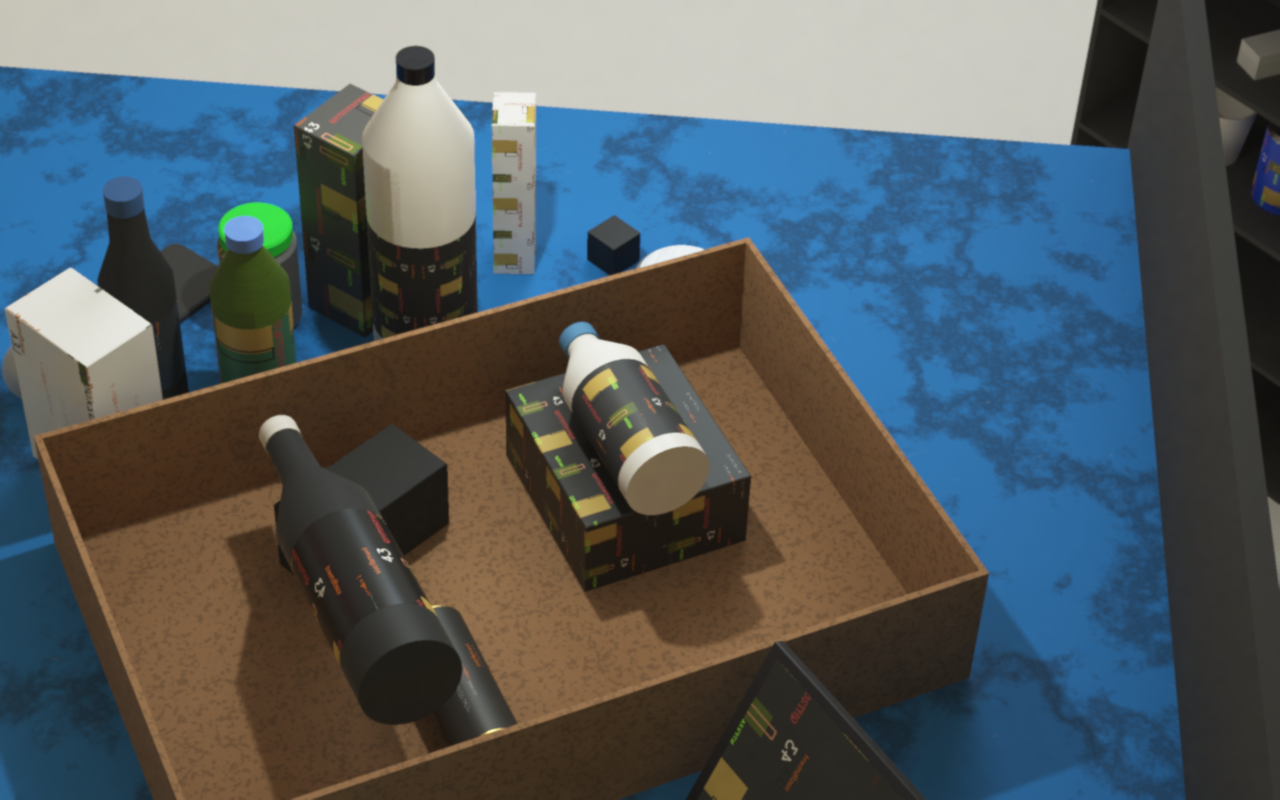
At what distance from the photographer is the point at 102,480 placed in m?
2.002

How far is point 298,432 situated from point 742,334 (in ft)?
1.366

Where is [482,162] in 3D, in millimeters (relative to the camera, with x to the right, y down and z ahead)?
(-145, -219, 2380)

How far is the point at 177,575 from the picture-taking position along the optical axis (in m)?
2.008

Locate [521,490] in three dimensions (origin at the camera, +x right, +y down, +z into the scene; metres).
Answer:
(-0.096, 0.073, 2.083)

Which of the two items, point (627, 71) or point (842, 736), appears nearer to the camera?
point (842, 736)

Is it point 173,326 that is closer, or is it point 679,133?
point 173,326

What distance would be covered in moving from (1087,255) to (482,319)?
1.927 ft

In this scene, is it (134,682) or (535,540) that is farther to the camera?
(535,540)

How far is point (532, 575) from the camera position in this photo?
2019mm

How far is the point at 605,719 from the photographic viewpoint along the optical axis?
5.901 feet

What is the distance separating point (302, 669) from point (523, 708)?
0.171 meters

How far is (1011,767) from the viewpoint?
190.4 centimetres

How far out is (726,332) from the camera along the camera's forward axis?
2.194 metres

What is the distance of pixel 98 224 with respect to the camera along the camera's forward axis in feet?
7.555

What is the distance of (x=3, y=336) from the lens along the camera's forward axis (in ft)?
7.208

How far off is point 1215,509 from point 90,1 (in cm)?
252.1
